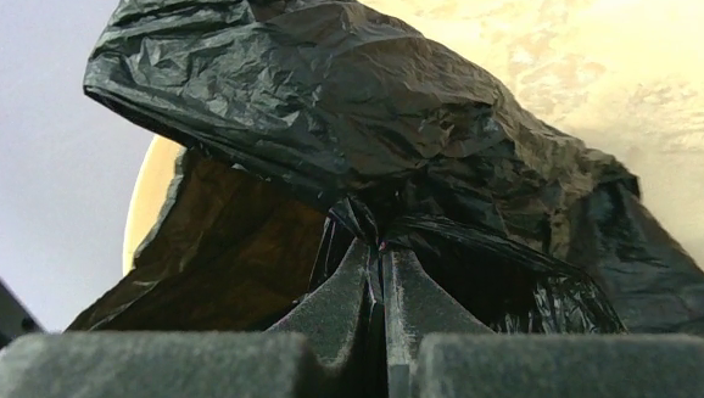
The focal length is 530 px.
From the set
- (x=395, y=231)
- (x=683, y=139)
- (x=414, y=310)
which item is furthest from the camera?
(x=683, y=139)

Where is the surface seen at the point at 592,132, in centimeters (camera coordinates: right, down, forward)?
(20.7, -5.8, 44.0)

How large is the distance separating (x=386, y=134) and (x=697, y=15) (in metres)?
0.420

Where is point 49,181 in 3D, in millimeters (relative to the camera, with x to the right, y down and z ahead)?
(-410, -23, 741)

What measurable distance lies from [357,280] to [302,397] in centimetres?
6.6

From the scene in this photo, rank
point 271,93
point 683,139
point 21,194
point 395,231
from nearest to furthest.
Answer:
point 271,93, point 395,231, point 683,139, point 21,194

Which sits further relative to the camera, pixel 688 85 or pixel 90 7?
pixel 90 7

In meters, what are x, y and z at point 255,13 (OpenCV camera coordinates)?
(-0.020, -0.039, 0.113)

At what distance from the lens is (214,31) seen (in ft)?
0.377

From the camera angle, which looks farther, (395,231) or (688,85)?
(688,85)

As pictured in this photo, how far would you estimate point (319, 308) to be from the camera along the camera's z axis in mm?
91

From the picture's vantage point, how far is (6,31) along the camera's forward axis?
69.5 cm

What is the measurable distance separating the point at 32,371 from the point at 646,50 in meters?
0.498

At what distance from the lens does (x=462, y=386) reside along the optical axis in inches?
1.28

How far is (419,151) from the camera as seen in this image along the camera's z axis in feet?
0.420

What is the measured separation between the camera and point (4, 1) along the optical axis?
692mm

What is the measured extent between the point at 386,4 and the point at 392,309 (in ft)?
2.124

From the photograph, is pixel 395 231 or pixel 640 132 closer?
pixel 395 231

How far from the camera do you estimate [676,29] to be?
16.43 inches

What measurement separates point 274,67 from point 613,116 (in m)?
0.401

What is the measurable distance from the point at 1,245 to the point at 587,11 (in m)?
0.748

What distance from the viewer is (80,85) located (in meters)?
0.761

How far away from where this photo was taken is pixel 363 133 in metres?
0.118
